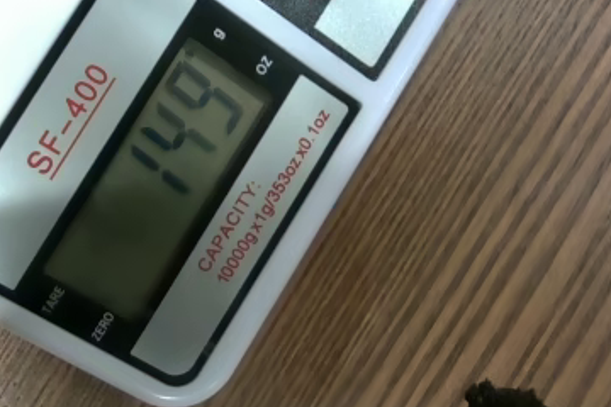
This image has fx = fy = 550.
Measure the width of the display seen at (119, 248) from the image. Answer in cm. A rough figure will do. approximately 2cm
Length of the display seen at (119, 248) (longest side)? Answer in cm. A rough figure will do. approximately 5cm
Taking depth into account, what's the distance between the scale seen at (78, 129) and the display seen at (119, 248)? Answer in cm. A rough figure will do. approximately 2cm
